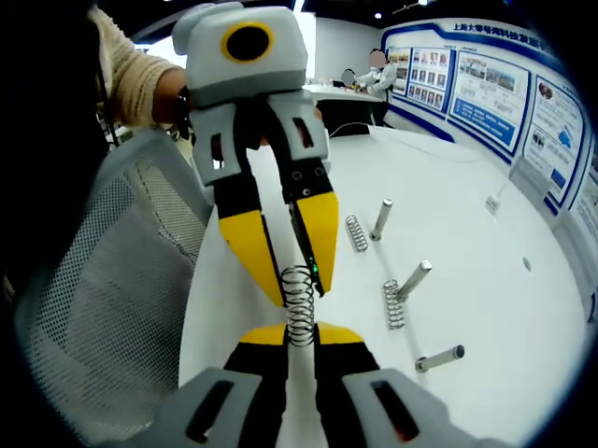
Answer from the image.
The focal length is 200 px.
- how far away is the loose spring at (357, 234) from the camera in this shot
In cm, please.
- 23.4 centimetres
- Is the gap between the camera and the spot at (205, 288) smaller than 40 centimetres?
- yes
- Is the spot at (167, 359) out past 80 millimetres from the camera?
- yes
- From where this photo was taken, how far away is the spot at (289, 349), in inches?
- 5.8 inches
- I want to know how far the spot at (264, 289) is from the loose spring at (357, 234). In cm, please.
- 17.3 centimetres
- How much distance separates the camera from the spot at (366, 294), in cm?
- 18.7 centimetres
